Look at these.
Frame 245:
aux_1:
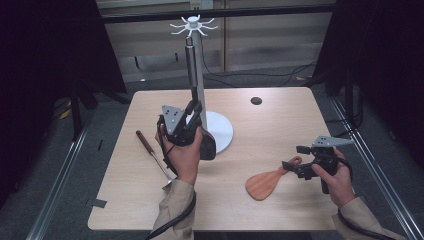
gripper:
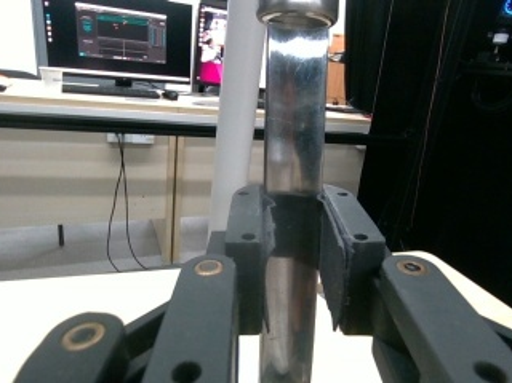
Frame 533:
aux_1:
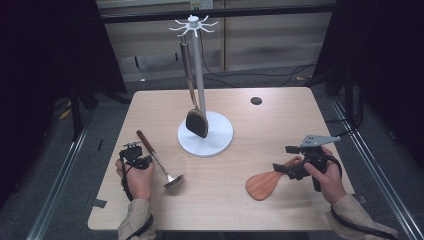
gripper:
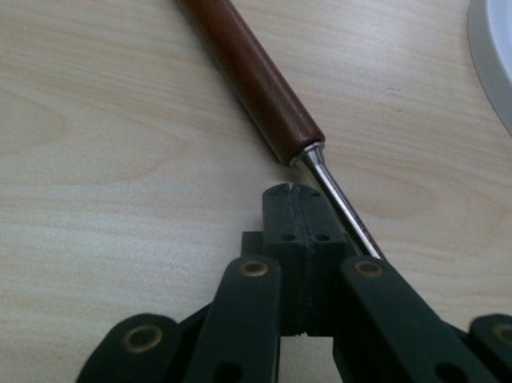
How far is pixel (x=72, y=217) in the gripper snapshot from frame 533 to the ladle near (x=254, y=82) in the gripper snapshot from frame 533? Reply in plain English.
It's about 7.9 cm.
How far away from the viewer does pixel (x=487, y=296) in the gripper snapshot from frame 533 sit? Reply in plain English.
Close to 12.4 cm.
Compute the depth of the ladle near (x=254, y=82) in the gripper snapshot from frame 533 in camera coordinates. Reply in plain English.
Close to 12.9 cm.
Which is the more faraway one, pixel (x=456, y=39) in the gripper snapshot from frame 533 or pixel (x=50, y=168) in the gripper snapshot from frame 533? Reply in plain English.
Farther: pixel (x=456, y=39) in the gripper snapshot from frame 533
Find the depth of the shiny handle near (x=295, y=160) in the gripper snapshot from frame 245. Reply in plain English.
Around 9.5 cm.
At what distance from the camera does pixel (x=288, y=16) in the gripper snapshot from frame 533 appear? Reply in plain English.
Roughly 16.5 cm.
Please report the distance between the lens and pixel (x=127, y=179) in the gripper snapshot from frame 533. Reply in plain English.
Depth: 12.2 cm.
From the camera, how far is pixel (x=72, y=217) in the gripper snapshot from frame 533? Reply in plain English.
I'd estimate 11.4 cm.
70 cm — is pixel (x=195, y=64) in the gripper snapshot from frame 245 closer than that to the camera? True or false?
false
